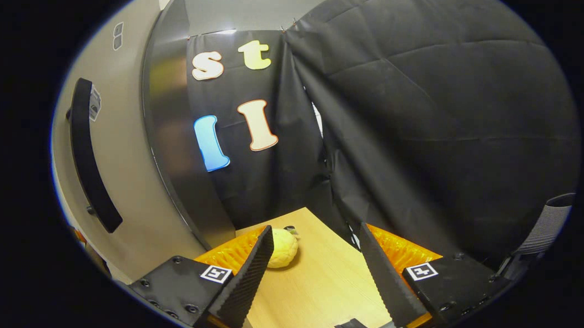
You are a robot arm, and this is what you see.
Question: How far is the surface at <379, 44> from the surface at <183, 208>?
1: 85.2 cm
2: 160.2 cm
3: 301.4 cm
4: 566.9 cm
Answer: 1

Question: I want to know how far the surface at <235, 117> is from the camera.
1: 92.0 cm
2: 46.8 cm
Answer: 1

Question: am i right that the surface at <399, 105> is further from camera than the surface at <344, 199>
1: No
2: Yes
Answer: 1

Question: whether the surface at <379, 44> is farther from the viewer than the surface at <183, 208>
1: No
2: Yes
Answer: 2

